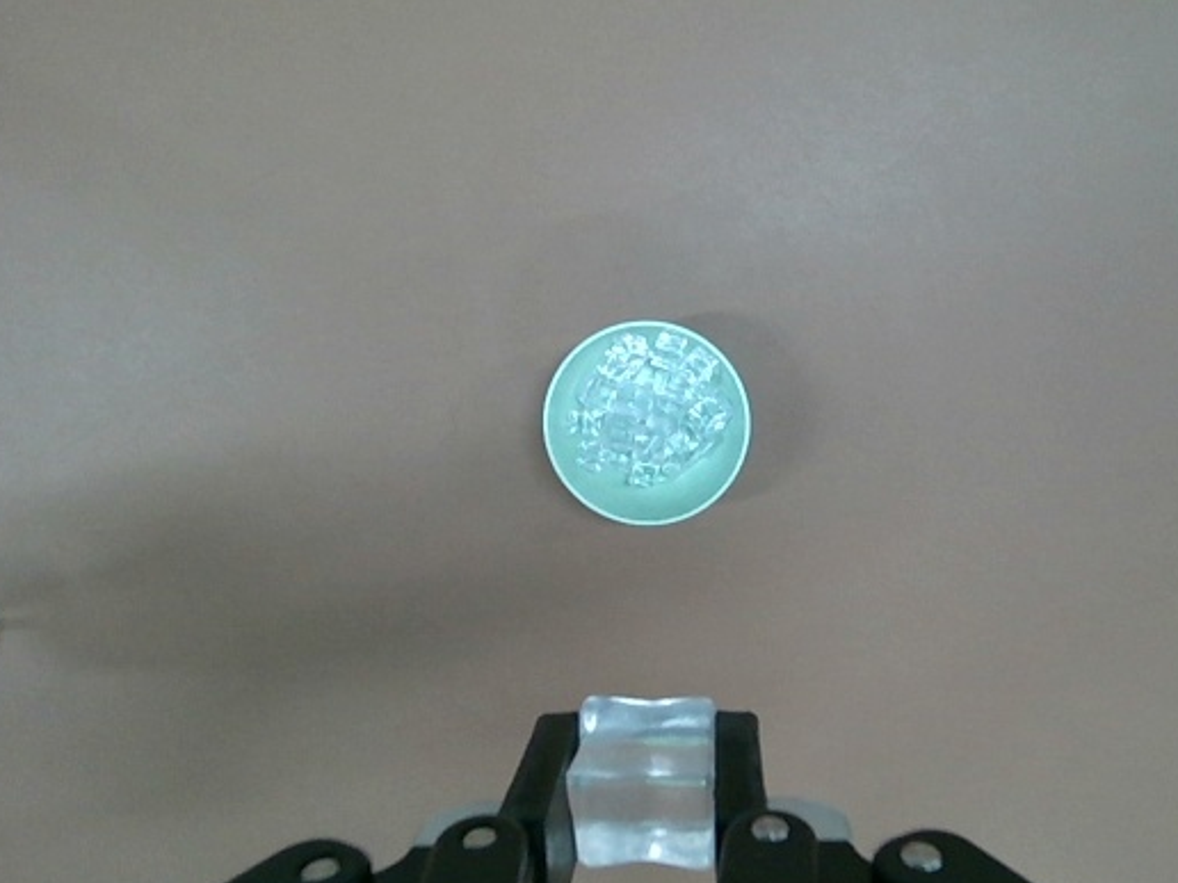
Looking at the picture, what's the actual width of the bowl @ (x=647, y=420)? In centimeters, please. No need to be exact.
Looks like 14cm.

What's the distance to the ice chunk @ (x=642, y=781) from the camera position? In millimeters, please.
About 141mm.

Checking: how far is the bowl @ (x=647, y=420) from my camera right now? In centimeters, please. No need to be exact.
The bowl @ (x=647, y=420) sits about 61cm away.

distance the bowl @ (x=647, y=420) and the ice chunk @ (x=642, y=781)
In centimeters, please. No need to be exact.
Close to 47cm.

